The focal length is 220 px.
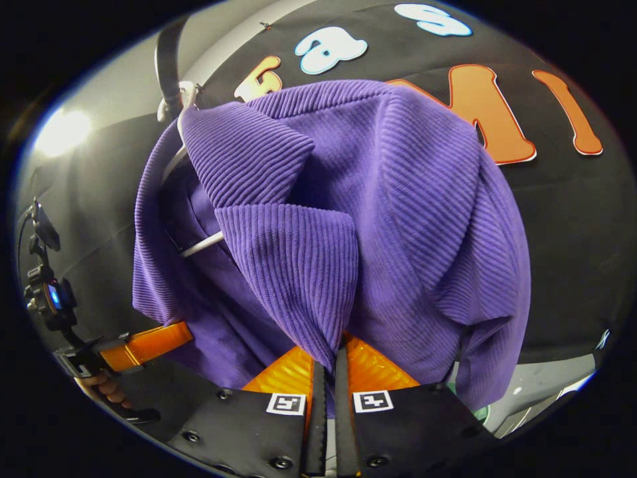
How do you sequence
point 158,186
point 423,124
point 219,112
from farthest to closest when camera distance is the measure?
point 158,186 > point 219,112 > point 423,124

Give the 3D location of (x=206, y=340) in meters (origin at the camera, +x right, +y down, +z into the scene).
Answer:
(-0.104, 0.105, 0.154)

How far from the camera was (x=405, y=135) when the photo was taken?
83mm

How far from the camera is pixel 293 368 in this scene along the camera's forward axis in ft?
0.302

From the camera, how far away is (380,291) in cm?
10.7

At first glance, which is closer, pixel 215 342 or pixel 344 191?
pixel 344 191

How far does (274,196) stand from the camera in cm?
10.4

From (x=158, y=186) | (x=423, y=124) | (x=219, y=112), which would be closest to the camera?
(x=423, y=124)

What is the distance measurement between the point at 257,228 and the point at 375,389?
0.102m

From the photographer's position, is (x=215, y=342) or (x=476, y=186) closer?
(x=476, y=186)

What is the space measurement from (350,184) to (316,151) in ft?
0.098

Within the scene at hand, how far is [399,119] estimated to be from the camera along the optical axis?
8.2 centimetres

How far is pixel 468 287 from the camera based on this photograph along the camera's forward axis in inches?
4.05

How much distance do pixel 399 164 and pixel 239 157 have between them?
8.1 cm

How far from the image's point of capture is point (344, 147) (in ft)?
0.354

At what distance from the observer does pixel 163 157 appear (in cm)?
13.7

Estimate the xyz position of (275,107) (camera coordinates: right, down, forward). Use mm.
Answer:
(-30, -99, 113)

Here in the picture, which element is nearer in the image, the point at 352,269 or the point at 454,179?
the point at 454,179

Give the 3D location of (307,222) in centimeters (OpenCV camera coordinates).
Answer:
(-0.5, -0.9, 10.3)

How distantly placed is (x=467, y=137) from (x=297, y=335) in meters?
0.153

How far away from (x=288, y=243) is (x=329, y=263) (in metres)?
0.023

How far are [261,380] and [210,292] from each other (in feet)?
0.434

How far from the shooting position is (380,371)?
0.085 meters
